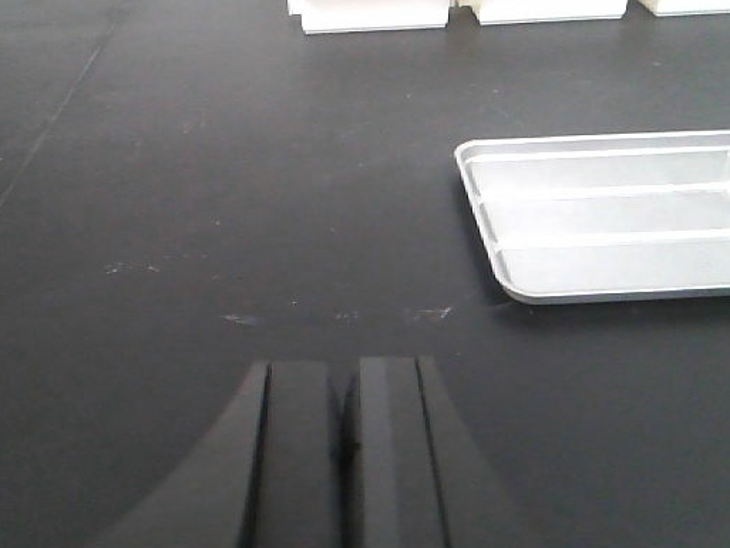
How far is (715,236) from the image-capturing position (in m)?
0.373

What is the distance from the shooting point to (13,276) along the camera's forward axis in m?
0.358

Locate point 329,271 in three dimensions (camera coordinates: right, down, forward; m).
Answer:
(-0.018, -0.001, 0.360)

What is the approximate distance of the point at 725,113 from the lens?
0.481m

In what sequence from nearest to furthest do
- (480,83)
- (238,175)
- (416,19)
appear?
1. (238,175)
2. (480,83)
3. (416,19)

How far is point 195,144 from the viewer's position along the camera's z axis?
46.3 cm

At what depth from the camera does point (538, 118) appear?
48.0 cm

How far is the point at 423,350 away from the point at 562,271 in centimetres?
8.8

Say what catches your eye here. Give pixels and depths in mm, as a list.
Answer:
- silver tray (586, 211): 393 mm

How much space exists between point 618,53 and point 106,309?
1.457ft

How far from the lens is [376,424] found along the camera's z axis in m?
0.097

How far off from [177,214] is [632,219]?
0.254 m

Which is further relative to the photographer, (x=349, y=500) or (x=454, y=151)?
(x=454, y=151)

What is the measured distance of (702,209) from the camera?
0.392m

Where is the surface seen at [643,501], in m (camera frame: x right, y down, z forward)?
(0.099, 0.081, 0.260)

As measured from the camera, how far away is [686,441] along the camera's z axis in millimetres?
279

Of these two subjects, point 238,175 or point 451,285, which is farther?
point 238,175

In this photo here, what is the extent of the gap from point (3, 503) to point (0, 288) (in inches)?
5.12
